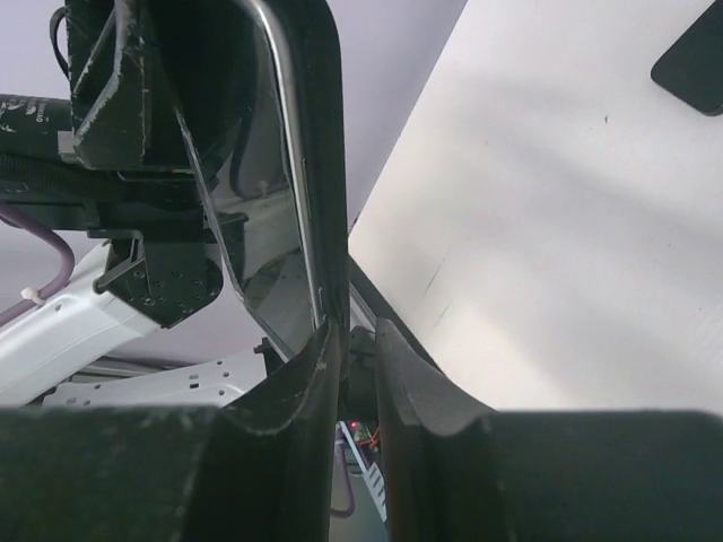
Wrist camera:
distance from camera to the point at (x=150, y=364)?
I'd estimate 77.9 centimetres.
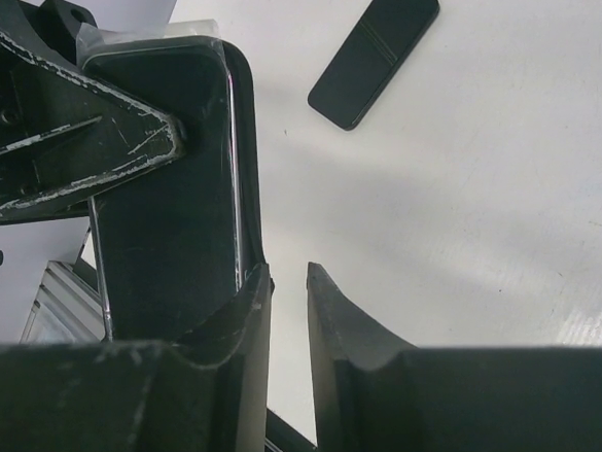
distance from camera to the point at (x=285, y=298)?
I'd estimate 40.7 centimetres.
